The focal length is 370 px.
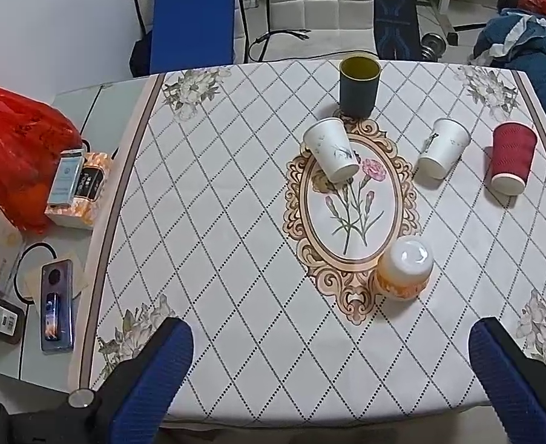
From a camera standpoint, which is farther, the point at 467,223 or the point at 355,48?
the point at 355,48

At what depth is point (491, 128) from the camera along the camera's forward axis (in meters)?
0.630

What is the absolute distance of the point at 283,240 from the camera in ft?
1.876

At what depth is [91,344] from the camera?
526mm

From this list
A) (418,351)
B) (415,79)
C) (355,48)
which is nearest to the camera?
(418,351)

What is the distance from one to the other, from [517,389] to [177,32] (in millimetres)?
1336

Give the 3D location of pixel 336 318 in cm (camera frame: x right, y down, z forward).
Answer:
(8.7, 13.7, 50.5)

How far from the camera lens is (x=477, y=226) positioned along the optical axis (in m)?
0.538

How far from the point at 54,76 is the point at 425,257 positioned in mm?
985

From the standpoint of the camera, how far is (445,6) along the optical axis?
190.8 cm

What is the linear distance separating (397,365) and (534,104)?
2.143 ft

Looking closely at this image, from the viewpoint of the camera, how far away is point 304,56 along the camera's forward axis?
4.049ft

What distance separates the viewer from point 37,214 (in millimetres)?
606

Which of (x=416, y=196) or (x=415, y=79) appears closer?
(x=416, y=196)

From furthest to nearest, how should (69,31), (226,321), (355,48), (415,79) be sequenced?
1. (355,48)
2. (69,31)
3. (415,79)
4. (226,321)

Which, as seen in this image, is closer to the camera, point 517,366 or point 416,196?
point 517,366

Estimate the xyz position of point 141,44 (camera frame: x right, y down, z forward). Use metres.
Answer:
(-0.524, -0.664, 1.242)

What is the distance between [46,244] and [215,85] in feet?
1.583

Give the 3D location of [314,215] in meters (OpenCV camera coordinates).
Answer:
(0.066, -0.010, 0.585)

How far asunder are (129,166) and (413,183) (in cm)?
53.0

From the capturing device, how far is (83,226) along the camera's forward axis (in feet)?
1.997

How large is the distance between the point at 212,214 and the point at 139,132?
0.894 feet

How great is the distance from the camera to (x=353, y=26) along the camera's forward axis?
1.280 m
